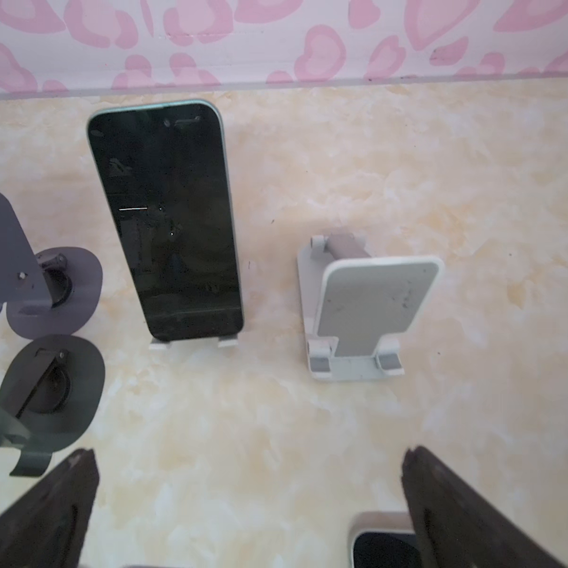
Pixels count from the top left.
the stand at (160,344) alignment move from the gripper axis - 2.6 inches left, then 2.1 inches down.
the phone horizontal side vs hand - Left.
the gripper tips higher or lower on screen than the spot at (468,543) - Higher.
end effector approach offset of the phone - 4.8 inches.
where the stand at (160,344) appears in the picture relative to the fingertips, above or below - Above.
